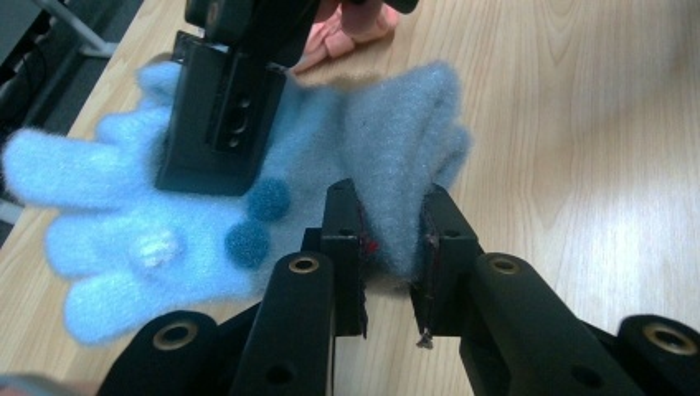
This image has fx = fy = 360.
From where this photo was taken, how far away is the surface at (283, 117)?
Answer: It's about 5.1 in away.
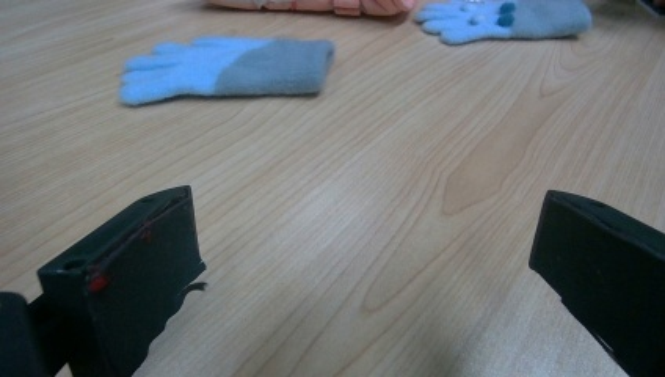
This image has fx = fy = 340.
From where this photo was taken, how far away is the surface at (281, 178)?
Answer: It's about 6.5 in away.
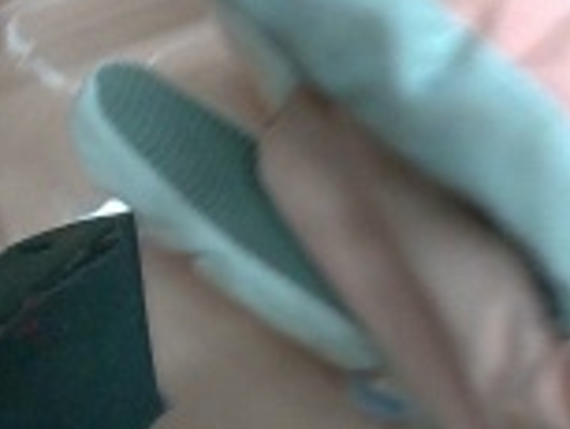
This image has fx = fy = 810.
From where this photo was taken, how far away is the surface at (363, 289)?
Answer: It's about 4.1 in away.
